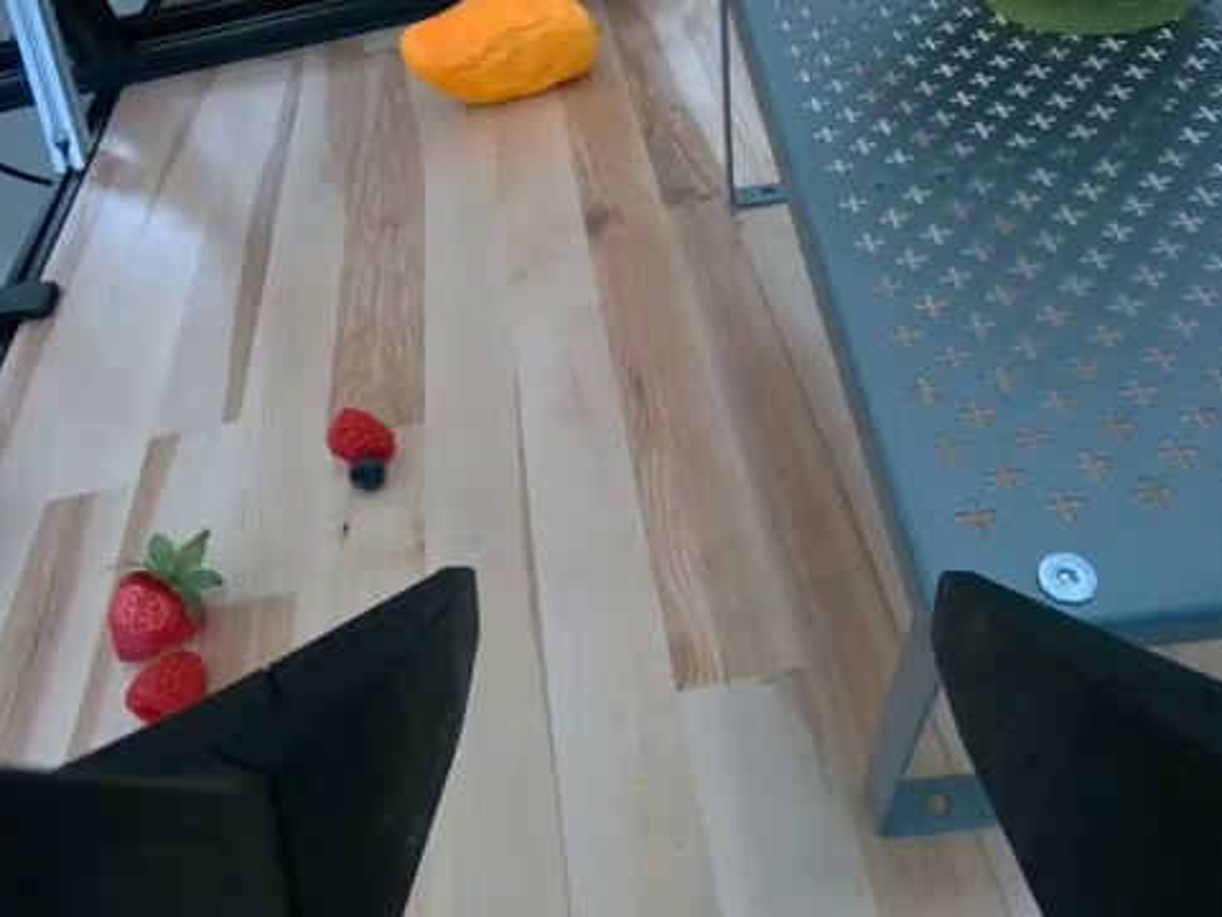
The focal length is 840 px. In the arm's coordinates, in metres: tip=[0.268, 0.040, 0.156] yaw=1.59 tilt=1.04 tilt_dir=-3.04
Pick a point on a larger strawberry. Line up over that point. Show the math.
Larger strawberry: at (156, 594)
Going straight down, the gripper lands at: (755, 893)
Gap right in the image: about -0.209 m
Gap up in the image: about 0.100 m
Image right, in the arm's axes = (cos(yaw), sin(yaw)) = (cos(1.59), sin(1.59)) = (-0.019, 1.000)
Image up, in the arm's axes = (-sin(yaw), cos(yaw)) = (-1.000, -0.019)
Move = gap right * image right + gap up * image up = -0.209 * (-0.019, 1.000) + 0.100 * (-1.000, -0.019) = (-0.096, -0.211) m
New position = tip + move = (0.268, 0.040) + (-0.096, -0.211) = (0.172, -0.171) m
Distance to move = sqrt((-0.096)^2 + (-0.211)^2) = 0.232 m
Lined up before moving (within 0.02 m)? 0.232 >= 0.02, so no
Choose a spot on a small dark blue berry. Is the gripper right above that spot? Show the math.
Small dark blue berry: at (365, 472)
Going straight down, the gripper lands at: (755, 893)
Gap right in the image: about -0.149 m
Gap up in the image: about 0.164 m
Image right, in the arm's axes = (cos(yaw), sin(yaw)) = (cos(1.59), sin(1.59)) = (-0.019, 1.000)
Image up, in the arm's axes = (-sin(yaw), cos(yaw)) = (-1.000, -0.019)
Move = gap right * image right + gap up * image up = -0.149 * (-0.019, 1.000) + 0.164 * (-1.000, -0.019) = (-0.161, -0.152) m
New position = tip + move = (0.268, 0.040) + (-0.161, -0.152) = (0.107, -0.112) m
Distance to move = sqrt((-0.161)^2 + (-0.152)^2) = 0.221 m
Lined up (within 0.02 m)? 0.221 >= 0.02, so no
